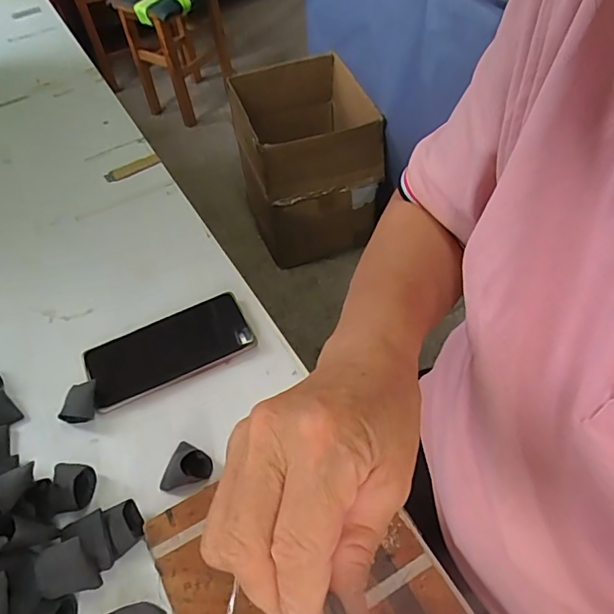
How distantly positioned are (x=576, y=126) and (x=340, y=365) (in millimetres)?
149

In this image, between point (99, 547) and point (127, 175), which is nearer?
point (99, 547)

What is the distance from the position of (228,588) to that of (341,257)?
125.0cm

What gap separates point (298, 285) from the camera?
1.54 m

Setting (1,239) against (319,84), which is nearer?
(1,239)

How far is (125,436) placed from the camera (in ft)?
1.50

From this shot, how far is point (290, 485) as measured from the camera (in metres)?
0.16

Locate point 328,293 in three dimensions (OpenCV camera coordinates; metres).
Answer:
(0.063, -0.039, 1.505)

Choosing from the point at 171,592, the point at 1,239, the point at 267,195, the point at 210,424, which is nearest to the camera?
the point at 171,592

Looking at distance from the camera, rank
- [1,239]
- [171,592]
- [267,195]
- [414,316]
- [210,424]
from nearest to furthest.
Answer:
1. [414,316]
2. [171,592]
3. [210,424]
4. [1,239]
5. [267,195]

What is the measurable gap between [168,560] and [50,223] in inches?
17.55

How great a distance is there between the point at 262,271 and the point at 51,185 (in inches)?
36.78

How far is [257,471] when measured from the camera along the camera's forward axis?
0.550ft

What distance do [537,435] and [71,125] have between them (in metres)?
0.76

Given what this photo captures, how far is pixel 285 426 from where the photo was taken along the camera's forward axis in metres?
0.17

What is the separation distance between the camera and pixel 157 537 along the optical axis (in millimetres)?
392

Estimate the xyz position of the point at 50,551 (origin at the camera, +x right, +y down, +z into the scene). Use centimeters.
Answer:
(-18.6, 17.7, 36.3)

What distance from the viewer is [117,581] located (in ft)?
1.23

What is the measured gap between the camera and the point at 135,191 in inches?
26.21

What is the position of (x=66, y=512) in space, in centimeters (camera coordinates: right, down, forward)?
(-19.6, 16.7, 40.9)

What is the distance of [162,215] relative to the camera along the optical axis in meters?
0.63

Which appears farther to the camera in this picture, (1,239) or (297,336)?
(297,336)

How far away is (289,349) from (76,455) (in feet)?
0.71
